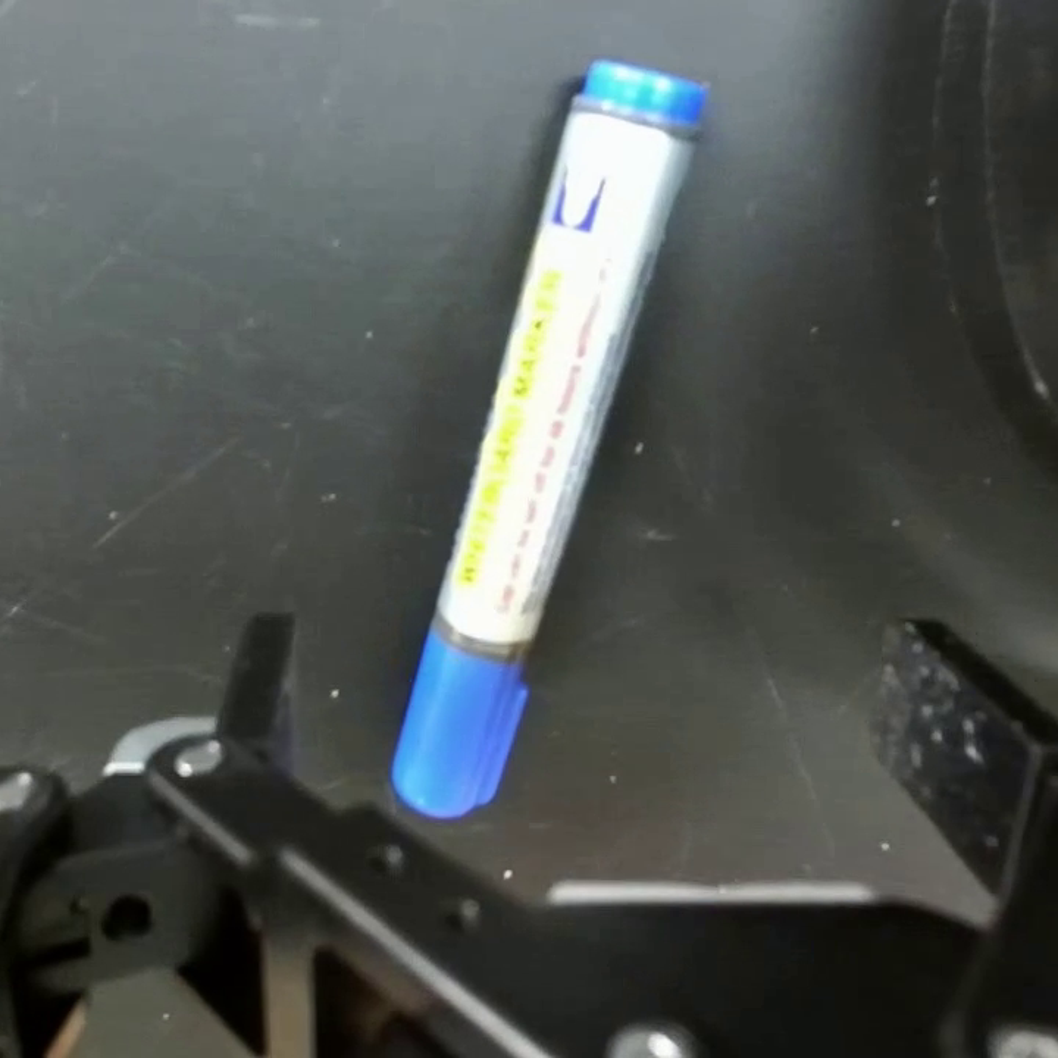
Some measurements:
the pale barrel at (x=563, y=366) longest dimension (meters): 0.129
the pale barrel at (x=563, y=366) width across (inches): 0.7
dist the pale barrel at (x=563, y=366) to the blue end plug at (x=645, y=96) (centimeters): 3.8
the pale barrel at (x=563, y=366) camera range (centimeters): 16.1
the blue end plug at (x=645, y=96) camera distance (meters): 0.146
